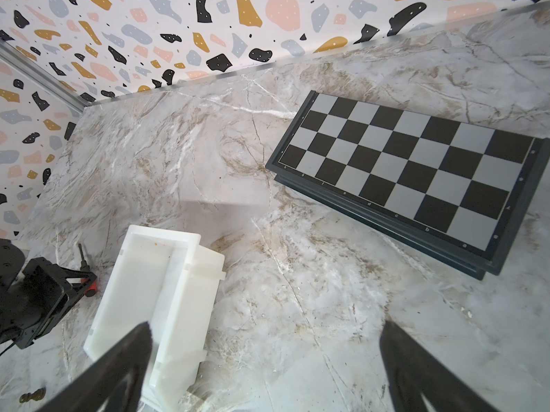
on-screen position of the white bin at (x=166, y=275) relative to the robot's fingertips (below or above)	above
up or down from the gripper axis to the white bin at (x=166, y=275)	down
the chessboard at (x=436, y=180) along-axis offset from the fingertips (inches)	5.7
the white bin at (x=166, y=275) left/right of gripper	left
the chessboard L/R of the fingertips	right
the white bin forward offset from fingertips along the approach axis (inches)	8.3
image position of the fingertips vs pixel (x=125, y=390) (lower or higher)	higher
